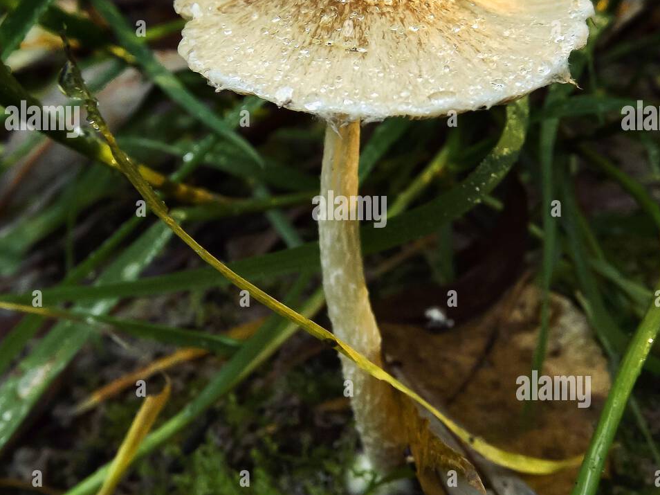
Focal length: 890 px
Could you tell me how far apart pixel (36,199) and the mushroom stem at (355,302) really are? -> 72 millimetres
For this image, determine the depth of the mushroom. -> 72 millimetres
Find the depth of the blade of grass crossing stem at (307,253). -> 98 millimetres
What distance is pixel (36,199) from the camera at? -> 140 millimetres
